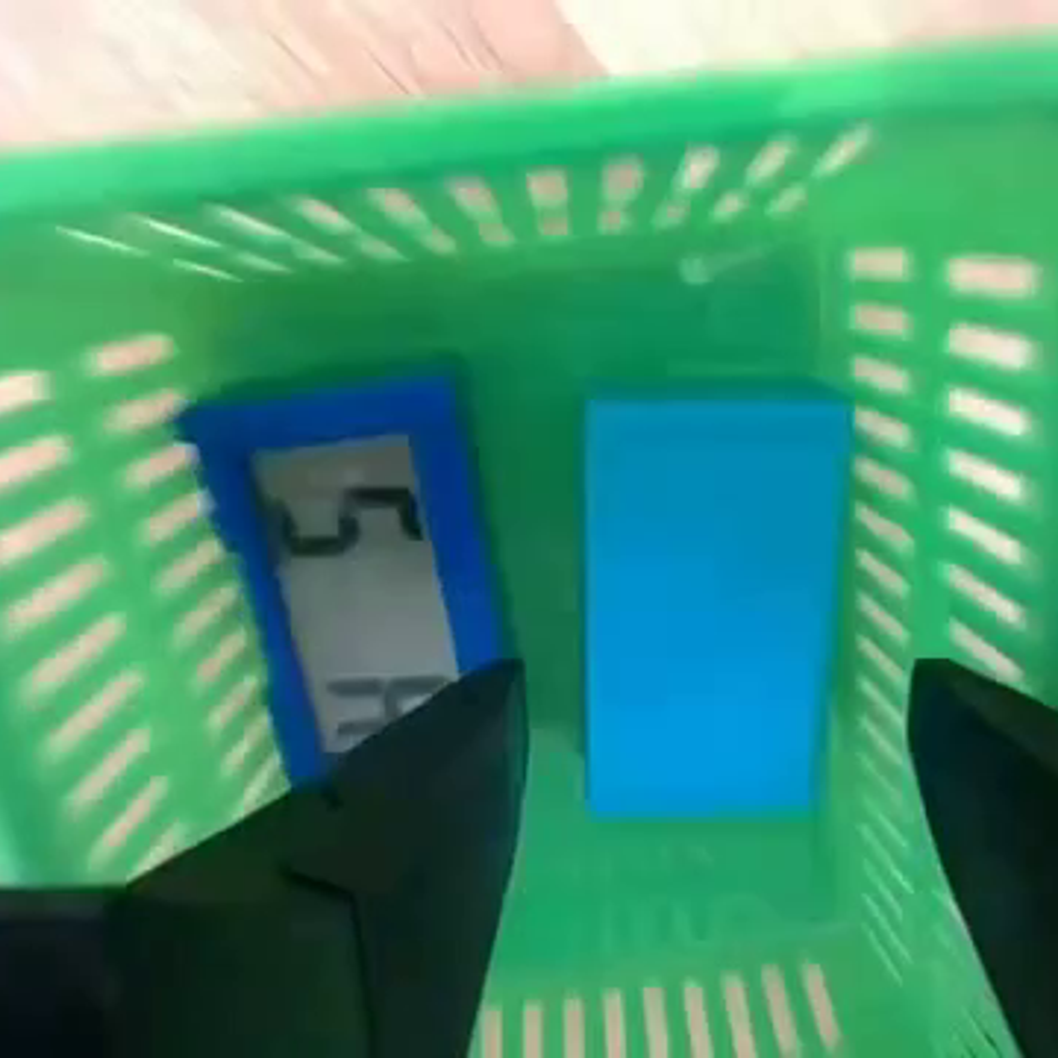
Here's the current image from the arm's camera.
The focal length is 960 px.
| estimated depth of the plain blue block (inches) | 5.0 |
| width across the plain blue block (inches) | 1.3 |
